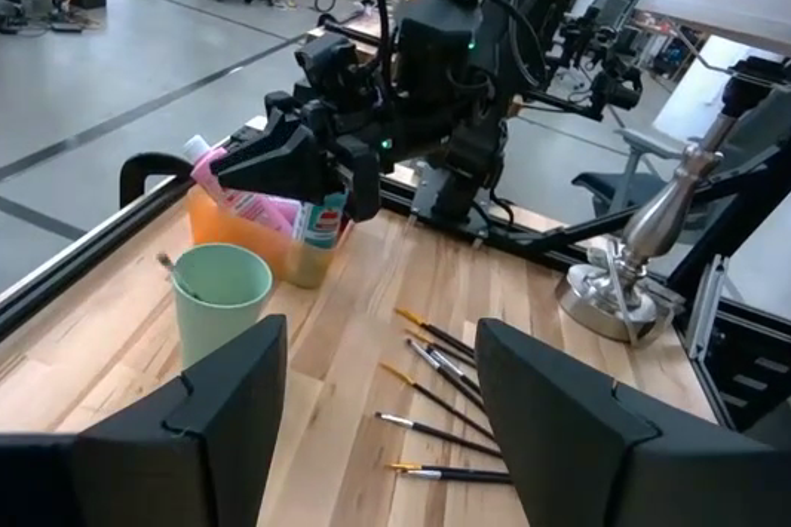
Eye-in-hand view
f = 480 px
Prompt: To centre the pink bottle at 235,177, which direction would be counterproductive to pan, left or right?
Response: right

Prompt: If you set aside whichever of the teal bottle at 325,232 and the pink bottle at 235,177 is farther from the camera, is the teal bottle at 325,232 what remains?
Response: no

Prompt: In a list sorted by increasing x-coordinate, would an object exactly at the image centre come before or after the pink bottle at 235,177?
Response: after

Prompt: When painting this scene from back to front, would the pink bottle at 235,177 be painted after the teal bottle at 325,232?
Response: yes

